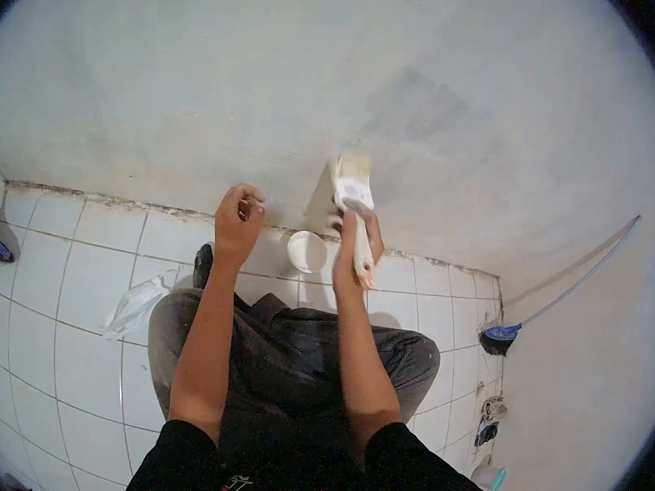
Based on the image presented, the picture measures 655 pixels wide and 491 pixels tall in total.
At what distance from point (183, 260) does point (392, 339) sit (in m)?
0.492

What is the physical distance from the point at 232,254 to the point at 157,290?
26.2 cm

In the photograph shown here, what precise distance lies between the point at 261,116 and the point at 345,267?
25.4 cm

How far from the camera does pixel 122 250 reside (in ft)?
1.443

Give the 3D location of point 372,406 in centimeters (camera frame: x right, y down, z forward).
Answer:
(6.9, 23.4, 31.0)

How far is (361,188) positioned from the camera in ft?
1.251

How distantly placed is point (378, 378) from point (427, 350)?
21.1 centimetres

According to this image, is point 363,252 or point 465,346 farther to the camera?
point 465,346

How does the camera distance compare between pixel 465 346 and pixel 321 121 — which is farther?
pixel 465 346

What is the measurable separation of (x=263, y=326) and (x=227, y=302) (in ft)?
0.499

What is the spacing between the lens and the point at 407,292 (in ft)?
2.514

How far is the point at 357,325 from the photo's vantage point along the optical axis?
0.350 meters

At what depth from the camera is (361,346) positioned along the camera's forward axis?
0.345m

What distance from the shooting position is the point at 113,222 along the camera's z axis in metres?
0.439

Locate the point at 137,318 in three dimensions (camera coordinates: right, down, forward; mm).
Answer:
(-402, 156, 405)

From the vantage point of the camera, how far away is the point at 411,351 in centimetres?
47.1

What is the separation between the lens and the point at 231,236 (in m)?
0.339

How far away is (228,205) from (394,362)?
42.0cm

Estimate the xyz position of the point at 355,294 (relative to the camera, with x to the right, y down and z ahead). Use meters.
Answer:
(0.040, 0.070, 0.350)

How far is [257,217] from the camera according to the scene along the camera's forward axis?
358 millimetres
